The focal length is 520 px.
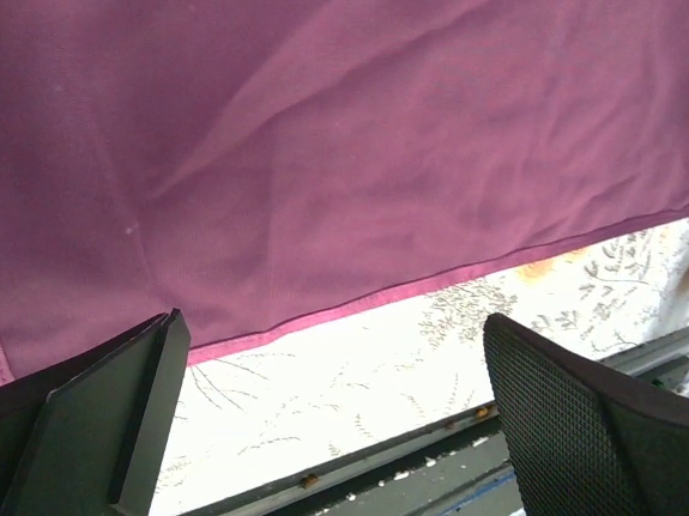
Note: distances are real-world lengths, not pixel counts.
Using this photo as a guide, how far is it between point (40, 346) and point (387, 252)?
13.7 centimetres

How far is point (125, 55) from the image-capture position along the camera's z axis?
137 millimetres

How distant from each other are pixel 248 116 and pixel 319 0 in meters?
0.043

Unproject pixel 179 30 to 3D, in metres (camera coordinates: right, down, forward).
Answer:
(-0.046, -0.064, 0.142)

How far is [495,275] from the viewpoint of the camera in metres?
0.286

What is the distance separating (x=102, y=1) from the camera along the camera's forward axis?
0.423 feet

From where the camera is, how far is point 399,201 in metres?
0.219

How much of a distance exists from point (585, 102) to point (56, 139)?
243 millimetres

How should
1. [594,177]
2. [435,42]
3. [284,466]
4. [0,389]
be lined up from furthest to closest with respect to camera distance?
1. [594,177]
2. [284,466]
3. [435,42]
4. [0,389]

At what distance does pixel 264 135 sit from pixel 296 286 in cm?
6.4

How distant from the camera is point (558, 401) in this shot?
0.098 metres

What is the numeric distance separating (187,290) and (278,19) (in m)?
0.094

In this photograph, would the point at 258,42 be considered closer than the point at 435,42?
Yes

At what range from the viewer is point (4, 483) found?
0.226ft

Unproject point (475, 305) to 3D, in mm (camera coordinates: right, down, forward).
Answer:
(72, 27, 287)

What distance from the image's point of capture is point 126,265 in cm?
16.2

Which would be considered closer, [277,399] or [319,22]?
[319,22]

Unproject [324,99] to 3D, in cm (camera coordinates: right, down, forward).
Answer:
(-0.7, -5.5, 17.8)

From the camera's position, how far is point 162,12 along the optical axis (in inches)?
5.43

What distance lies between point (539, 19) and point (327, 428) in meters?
0.214

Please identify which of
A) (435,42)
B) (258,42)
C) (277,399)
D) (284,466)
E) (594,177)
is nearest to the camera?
(258,42)

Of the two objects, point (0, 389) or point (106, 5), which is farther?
point (106, 5)

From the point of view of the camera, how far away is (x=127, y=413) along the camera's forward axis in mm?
108
